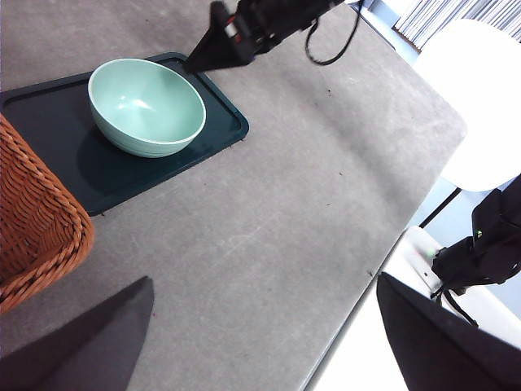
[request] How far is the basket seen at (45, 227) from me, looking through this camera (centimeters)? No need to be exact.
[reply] Looks like 30 cm.
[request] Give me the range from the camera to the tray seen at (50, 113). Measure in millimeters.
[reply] About 400 mm.
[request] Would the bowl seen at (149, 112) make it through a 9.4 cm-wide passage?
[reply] no
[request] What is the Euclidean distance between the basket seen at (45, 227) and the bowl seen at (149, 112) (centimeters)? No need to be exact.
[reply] I get 21 cm.
